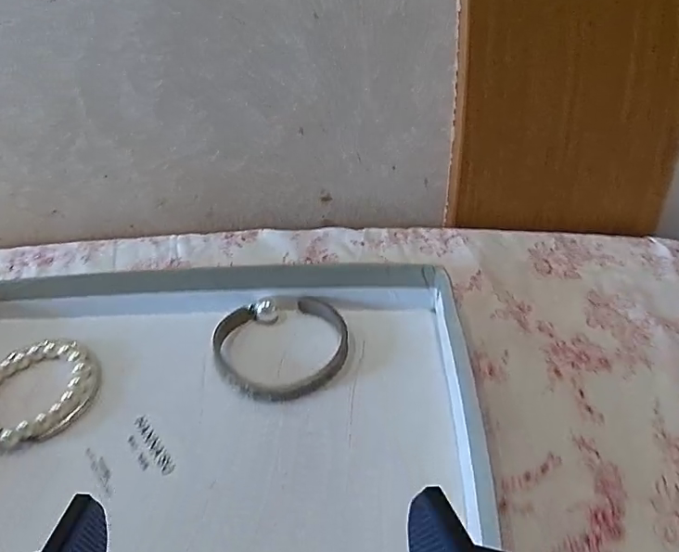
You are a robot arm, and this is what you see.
<question>how far away is point <252, 250> from the camera in this shot
(in inches)</question>
<answer>13.9in</answer>
<question>I'm trying to figure out if point <441, 477> or point <106, 200> is closer to the camera. Which?</question>
<answer>Point <441, 477></answer>
<question>Point <365, 211> nearer to the lens than point <358, 17>? Reply YES or NO.</question>
<answer>NO</answer>
<question>distance from camera to point <531, 267>? (in inches)</question>
<answer>13.5in</answer>
<question>How far is point <672, 547> from where the picture was taken? (in inches)</question>
<answer>7.8in</answer>
<question>Give me the direct distance from point <531, 267> to point <106, 200>. (in inches)</question>
<answer>11.3in</answer>
